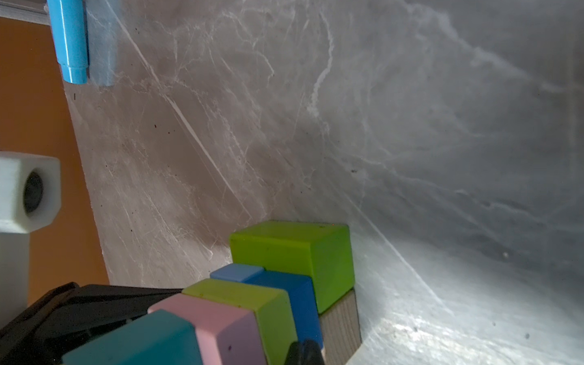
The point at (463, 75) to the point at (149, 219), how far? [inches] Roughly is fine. Somewhere around 13 inches.
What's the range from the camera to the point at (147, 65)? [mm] Roughly 262 millimetres.
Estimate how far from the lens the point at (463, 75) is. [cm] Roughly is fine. Somewhere near 9 centimetres.
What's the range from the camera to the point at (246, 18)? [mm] 161 millimetres or so.
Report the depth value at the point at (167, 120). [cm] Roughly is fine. Close to 25 centimetres.
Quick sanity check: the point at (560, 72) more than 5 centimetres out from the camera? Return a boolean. true
